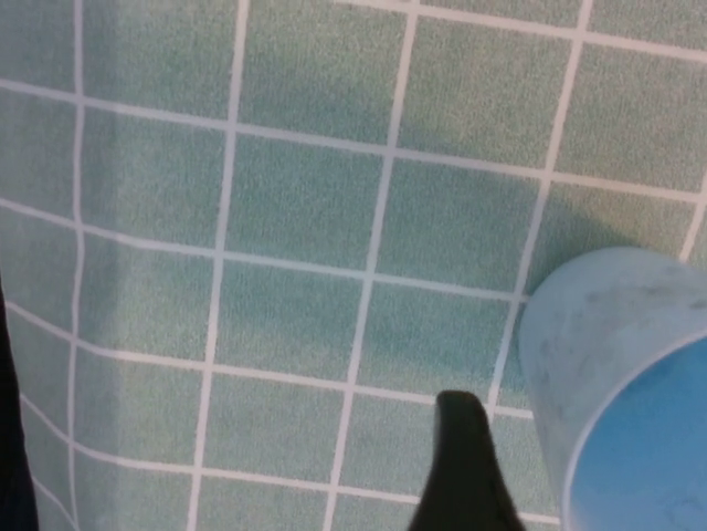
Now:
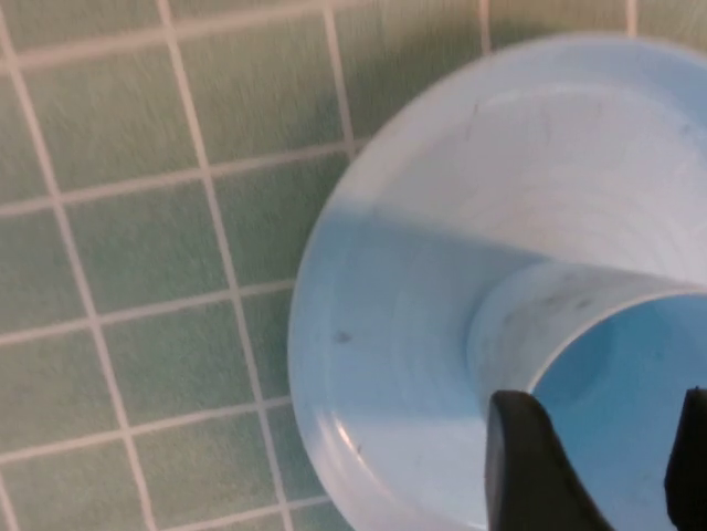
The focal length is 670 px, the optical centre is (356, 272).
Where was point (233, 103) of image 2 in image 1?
out of view
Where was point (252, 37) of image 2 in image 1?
out of view
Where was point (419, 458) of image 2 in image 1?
out of view
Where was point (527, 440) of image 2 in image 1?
on the gripper
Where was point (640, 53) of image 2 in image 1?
out of view
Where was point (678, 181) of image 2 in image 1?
out of view
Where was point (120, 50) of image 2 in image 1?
out of view
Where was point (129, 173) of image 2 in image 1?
out of view
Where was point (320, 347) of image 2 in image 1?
out of view
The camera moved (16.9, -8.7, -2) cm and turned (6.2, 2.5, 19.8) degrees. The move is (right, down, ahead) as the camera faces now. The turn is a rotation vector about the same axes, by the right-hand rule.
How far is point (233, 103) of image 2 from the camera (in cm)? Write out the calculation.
Match in image 1: out of view, so can't triangulate
Estimated depth: about 22.9 cm
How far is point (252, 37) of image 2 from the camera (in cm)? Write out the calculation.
Match in image 1: out of view, so can't triangulate
Estimated depth: about 22.5 cm
